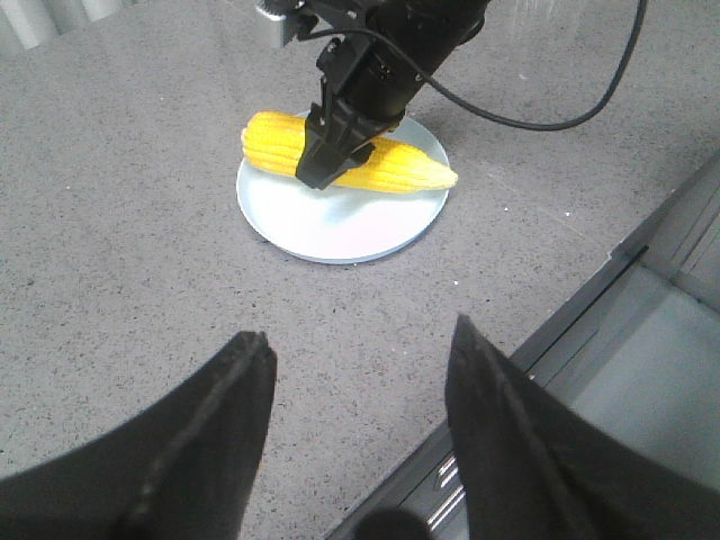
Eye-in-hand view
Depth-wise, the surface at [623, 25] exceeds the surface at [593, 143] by 4.5 inches.
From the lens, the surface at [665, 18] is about 24.7 inches away.
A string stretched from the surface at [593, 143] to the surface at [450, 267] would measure 7.8 inches.
